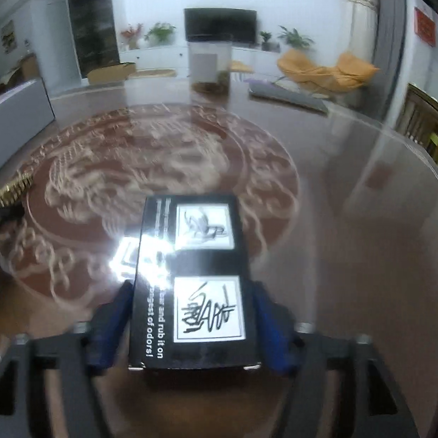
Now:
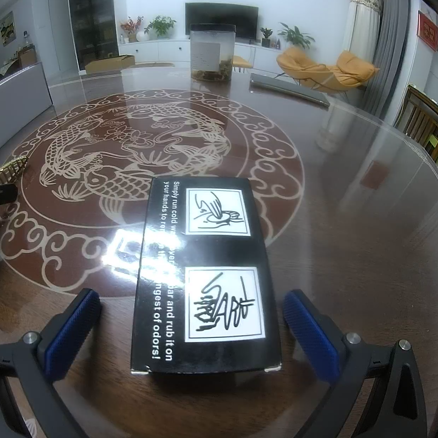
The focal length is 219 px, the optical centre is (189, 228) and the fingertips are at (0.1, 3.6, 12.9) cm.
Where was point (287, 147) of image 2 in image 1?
[284, 160]
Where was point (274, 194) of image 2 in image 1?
[269, 209]
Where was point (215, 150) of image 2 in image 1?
[213, 166]
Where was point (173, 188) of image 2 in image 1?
[164, 207]
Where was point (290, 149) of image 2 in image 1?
[286, 162]
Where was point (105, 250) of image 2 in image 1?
[107, 266]
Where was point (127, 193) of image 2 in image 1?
[128, 213]
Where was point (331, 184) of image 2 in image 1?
[328, 197]
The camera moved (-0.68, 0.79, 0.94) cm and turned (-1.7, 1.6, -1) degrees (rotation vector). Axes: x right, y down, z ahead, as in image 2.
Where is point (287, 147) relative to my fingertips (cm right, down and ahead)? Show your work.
Match in image 1: (284, 160)
Lens distortion: too large to triangulate
Depth ≈ 20.4 cm
Right of the camera ≈ 10.4 cm
Down from the camera ≈ -8.6 cm
Offset = (right, down, depth) − fingertips = (10.4, -8.6, 20.4) − (0.1, 3.6, 12.9) = (10.3, -12.2, 7.5) cm
Is that point where the fingertips would close? no
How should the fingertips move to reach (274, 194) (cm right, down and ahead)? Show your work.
Match in image 1: (269, 209)
Lens distortion: too large to triangulate
Depth ≈ 16.1 cm
Right of the camera ≈ 6.7 cm
Down from the camera ≈ -2.6 cm
Offset = (right, down, depth) − fingertips = (6.7, -2.6, 16.1) − (0.1, 3.6, 12.9) = (6.6, -6.2, 3.2) cm
Is that point where the fingertips would close? no
